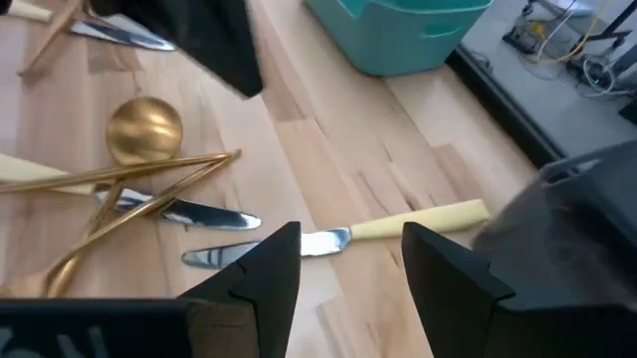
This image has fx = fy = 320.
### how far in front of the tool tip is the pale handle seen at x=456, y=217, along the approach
13.0 centimetres

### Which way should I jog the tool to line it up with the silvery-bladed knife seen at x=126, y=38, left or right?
left

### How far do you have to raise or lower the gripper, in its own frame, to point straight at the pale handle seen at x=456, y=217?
down by 6.1 centimetres

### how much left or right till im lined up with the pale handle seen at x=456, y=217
right by 9.2 centimetres

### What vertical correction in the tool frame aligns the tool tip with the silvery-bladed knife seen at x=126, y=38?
up by 7.4 centimetres

